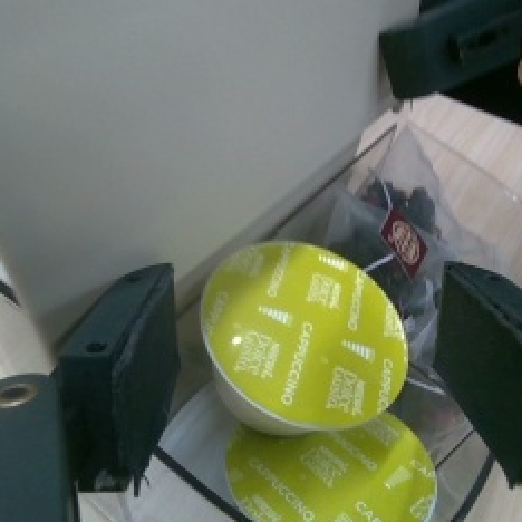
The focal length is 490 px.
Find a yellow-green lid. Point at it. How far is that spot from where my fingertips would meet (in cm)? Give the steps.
Where the fingertips would meet: at (302, 300), depth: about 11.4 cm
Yellow-green lid: at (324, 482), depth: about 11.8 cm
Ahead = object depth - fingertip depth = 11.8 - 11.4 = 0.4 cm
Right of the fingertips: about 0.6 cm
Down from the fingertips: about 4.5 cm
Distance = sqrt(ahead^2 + right^2 + down^2) = sqrt(0.4^2 + 0.6^2 + 4.5^2) = 4.6 cm
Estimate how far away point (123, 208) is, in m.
0.078
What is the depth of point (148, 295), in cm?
7.9
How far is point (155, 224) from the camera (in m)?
0.086
